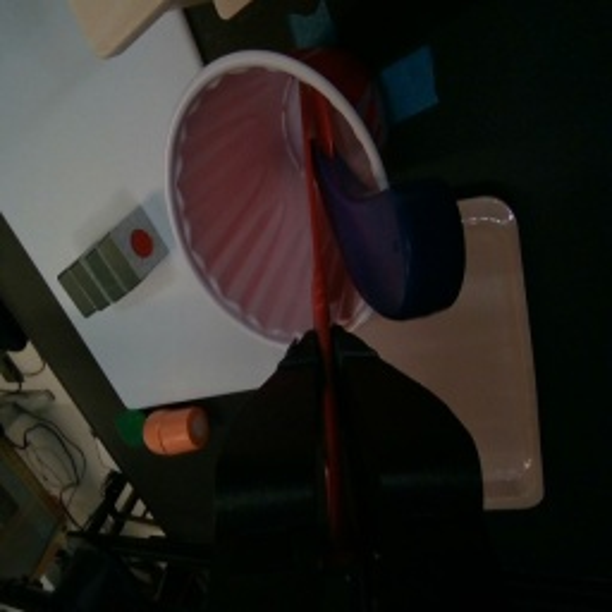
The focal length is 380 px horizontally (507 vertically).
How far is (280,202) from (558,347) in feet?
0.69

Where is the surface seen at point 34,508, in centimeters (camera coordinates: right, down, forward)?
(-156.5, 86.2, 211.5)

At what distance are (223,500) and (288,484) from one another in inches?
0.50

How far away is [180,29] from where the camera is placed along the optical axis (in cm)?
24.2

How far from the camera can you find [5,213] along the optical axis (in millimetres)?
381

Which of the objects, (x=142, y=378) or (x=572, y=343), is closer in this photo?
(x=572, y=343)

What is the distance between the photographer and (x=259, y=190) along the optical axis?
21.0 centimetres

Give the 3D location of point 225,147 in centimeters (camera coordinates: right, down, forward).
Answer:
(-4.2, -6.1, 19.0)

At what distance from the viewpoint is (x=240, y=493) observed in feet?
0.23

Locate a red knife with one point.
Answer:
[321, 278]

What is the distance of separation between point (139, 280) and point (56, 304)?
19.1 centimetres

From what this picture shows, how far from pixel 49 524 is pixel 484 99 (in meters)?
2.71

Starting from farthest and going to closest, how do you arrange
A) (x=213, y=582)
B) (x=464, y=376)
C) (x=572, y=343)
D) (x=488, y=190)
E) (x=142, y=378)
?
(x=142, y=378) → (x=464, y=376) → (x=572, y=343) → (x=488, y=190) → (x=213, y=582)

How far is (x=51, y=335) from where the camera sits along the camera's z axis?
18.06 inches

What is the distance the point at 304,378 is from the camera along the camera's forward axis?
102 millimetres

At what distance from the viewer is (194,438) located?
0.41 meters

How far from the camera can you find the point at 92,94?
11.23 inches

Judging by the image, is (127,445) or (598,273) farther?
(127,445)
